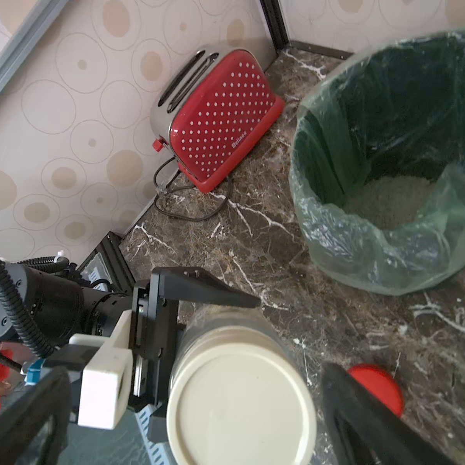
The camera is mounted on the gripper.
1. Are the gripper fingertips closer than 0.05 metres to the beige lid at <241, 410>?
No.
